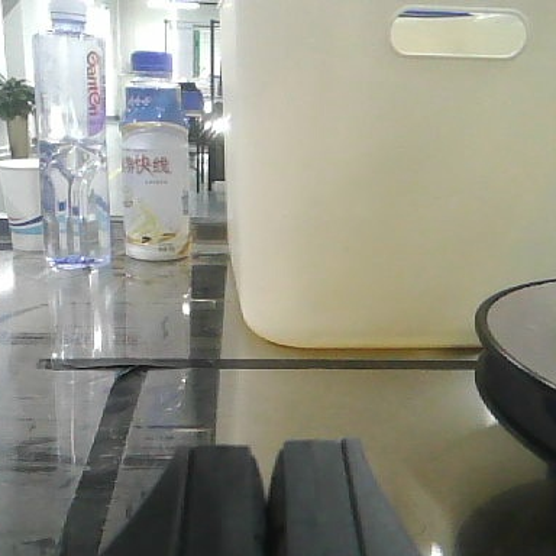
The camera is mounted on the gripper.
To crop the white bottle at 157,159 out of this picture while leaving the paper cup in, which edge, left or right, should the crop come from?
=> right
Sliding the white bottle at 157,159 away from the paper cup? Push it right or left, as the camera sees it?
=> right
